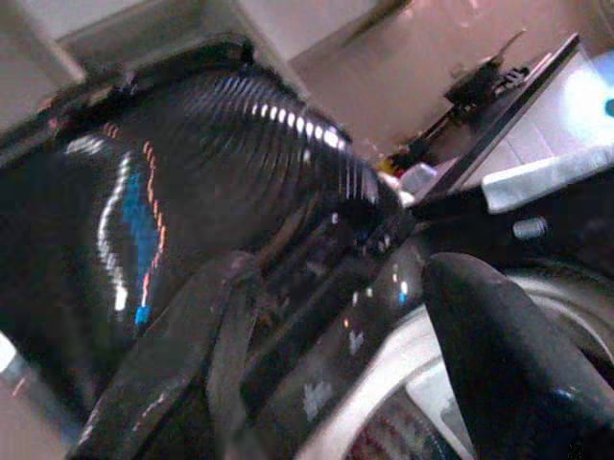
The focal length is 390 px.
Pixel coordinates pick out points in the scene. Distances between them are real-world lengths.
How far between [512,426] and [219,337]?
0.05m

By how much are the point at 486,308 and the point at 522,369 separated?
14 millimetres

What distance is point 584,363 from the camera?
0.201 feet

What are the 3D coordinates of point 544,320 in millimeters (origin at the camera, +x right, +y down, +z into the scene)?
(41, 16, 69)

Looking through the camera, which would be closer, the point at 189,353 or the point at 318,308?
the point at 189,353

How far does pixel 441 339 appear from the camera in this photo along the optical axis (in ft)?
0.30

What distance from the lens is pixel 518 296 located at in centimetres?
7.4

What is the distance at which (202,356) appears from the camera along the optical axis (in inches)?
2.48

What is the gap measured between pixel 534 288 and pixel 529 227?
2.94 inches

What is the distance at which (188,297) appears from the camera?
0.07 m

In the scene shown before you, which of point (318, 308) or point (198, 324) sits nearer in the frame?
point (198, 324)

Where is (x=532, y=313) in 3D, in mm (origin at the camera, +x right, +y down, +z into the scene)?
(40, 15, 69)

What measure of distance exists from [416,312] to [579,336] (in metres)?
0.18

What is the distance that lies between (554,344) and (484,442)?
0.95 inches

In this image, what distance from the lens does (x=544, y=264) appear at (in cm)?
43.5

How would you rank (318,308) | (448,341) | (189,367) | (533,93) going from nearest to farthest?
(189,367) → (448,341) → (318,308) → (533,93)

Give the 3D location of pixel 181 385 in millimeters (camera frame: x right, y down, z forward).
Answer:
(-20, 24, 60)

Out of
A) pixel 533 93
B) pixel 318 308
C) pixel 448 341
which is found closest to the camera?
pixel 448 341

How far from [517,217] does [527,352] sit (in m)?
0.43

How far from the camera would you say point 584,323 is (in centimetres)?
42.1

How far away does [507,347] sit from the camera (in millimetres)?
64

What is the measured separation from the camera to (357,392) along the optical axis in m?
0.47
